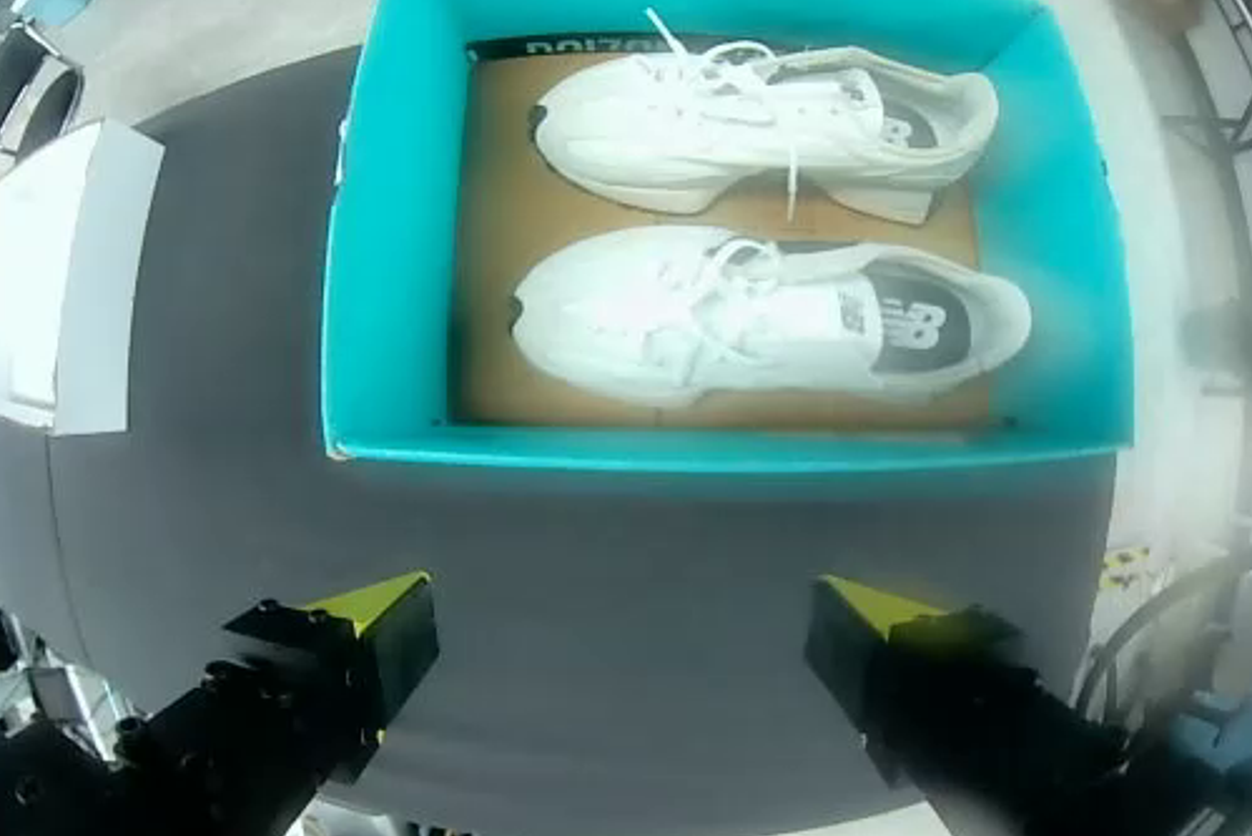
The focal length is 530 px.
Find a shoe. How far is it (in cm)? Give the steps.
Pixel: (656, 317)
Endpoints: (771, 244), (771, 387)
Size in the image = 387 - 244 = 143 px
Real size ≈ 7.4 cm
Depth = focal length * real size / size in the image = 530 * 7.4 / 143 = 27.4 cm
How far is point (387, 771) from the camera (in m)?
0.347
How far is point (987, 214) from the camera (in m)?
0.318
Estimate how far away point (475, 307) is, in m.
0.337
